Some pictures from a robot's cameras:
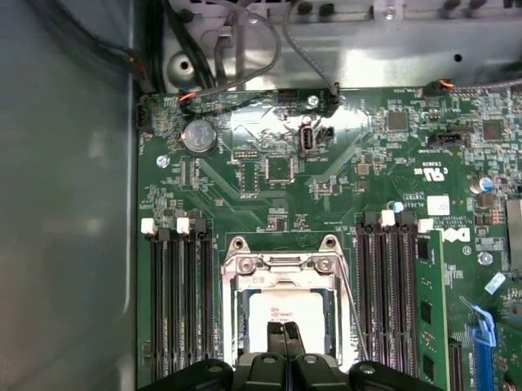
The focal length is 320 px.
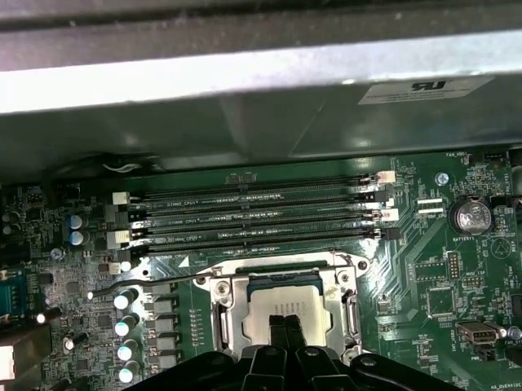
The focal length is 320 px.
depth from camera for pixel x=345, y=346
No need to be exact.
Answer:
I'd say 18 cm.
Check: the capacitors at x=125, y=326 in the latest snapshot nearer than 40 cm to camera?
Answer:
yes
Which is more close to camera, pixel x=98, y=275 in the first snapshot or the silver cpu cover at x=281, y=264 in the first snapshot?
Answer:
Pixel x=98, y=275 in the first snapshot is closer.
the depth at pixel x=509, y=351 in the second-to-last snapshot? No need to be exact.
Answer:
17 cm or so.
